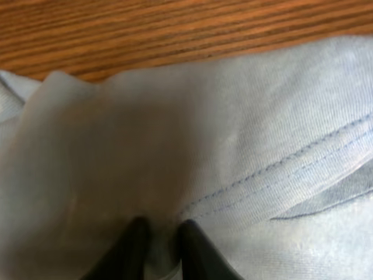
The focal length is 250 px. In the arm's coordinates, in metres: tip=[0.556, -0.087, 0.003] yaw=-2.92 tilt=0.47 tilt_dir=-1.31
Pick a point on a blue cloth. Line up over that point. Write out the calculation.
Blue cloth: at (228, 117)
Where the gripper would land: (163, 230)
Offset right in the image ≈ 0.023 m
Offset up in the image ≈ 0.042 m
Image right, in the arm's axes = (cos(yaw), sin(yaw)) = (cos(-2.92), sin(-2.92)) = (-0.976, -0.220)
Image up, in the arm's axes = (-sin(yaw), cos(yaw)) = (0.220, -0.976)
Move = offset right × image right + offset up × image up = 0.023 × (-0.976, -0.220) + 0.042 × (0.220, -0.976) = (-0.013, -0.046) m
Goal = tip + move = (0.556, -0.087) + (-0.013, -0.046) = (0.543, -0.133) m
Distance to move = √((-0.013)² + (-0.046)²) = 0.048 m
Lined up before the move (within 0.02 m)? 0.048 ≥ 0.02, so no
